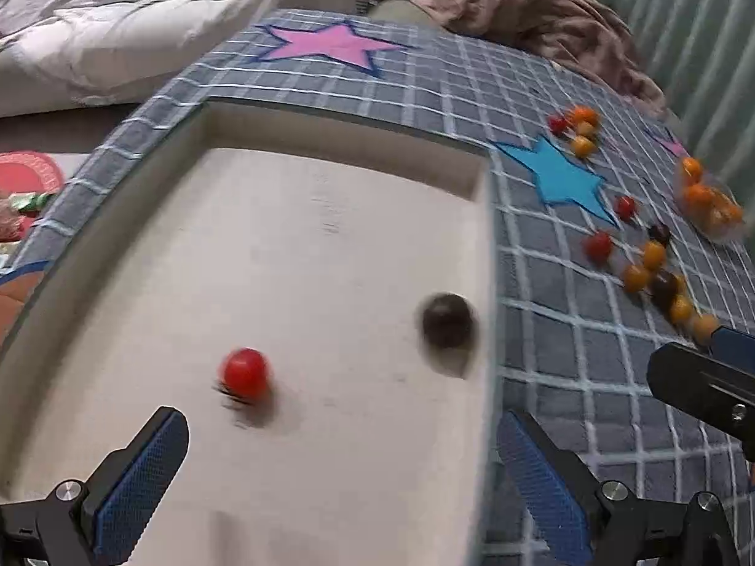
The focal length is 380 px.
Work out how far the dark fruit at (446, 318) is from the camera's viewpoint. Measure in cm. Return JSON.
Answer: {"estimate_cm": 16.4}
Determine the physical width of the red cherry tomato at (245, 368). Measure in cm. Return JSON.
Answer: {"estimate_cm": 1.9}
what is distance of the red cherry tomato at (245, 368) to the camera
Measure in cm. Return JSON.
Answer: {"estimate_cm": 14.4}
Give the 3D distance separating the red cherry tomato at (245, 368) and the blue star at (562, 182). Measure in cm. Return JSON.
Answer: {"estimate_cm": 29.6}
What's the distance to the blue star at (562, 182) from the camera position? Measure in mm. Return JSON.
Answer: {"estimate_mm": 279}
